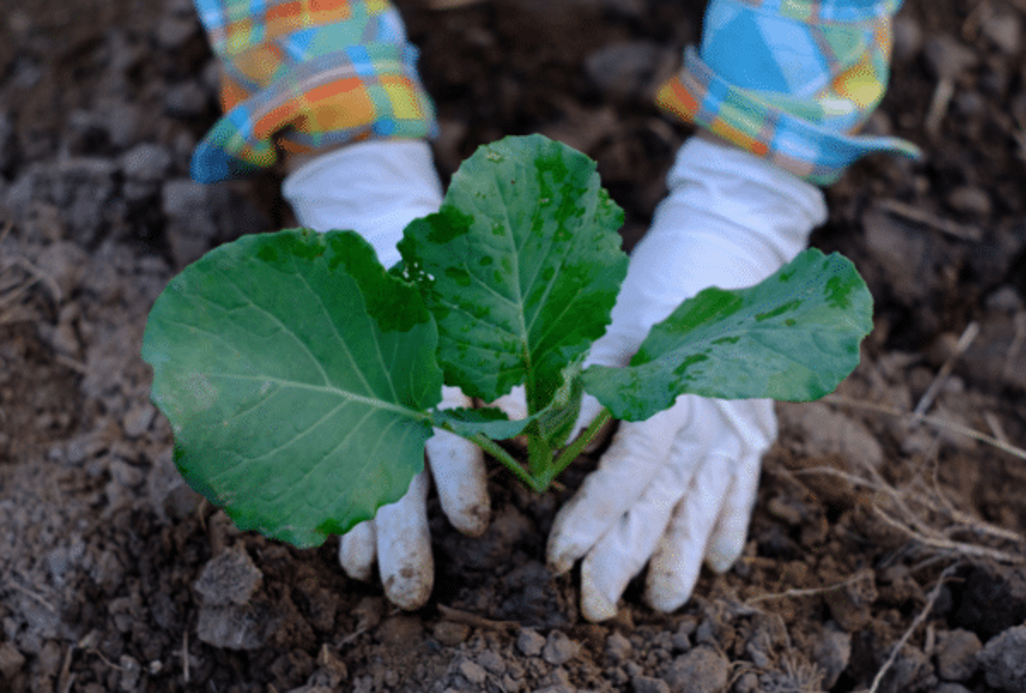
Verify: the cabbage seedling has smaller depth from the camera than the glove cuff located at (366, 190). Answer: Yes
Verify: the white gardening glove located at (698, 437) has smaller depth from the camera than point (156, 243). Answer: Yes
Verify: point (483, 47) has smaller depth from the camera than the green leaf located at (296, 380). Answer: No
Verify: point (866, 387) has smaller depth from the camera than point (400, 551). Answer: No
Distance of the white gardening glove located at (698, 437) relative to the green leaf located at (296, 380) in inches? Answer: 8.2
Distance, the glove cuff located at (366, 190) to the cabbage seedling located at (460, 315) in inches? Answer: 6.3
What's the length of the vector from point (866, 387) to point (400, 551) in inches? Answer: 11.3
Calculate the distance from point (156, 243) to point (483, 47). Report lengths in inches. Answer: 9.4
